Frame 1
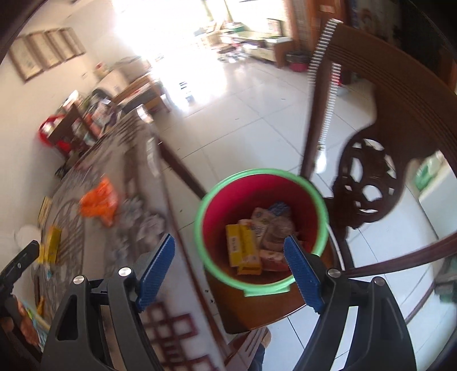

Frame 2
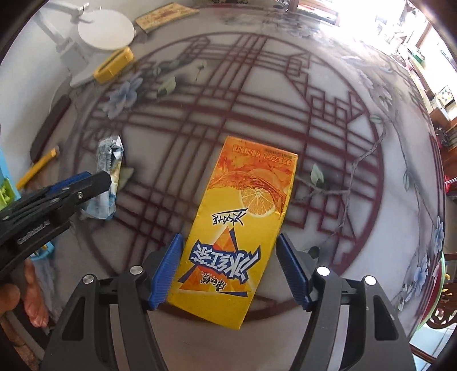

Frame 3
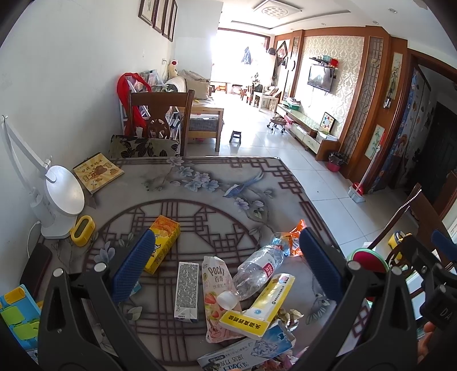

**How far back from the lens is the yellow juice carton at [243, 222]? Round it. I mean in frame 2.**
10cm

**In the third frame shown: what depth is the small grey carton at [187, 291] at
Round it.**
25cm

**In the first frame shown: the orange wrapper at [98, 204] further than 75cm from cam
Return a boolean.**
false

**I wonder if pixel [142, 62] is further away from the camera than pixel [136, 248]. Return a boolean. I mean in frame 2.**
true

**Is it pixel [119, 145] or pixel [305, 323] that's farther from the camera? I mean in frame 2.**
pixel [119, 145]

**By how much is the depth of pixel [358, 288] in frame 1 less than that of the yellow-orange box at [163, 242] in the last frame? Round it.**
27cm

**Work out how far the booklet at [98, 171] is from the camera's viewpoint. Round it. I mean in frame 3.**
53cm

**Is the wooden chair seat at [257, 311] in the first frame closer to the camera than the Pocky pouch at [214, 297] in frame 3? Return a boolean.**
false

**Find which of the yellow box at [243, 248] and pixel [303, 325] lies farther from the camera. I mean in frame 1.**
pixel [303, 325]

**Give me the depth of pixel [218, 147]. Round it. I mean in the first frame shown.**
137cm

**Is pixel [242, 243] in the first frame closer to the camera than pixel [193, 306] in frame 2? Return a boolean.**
false

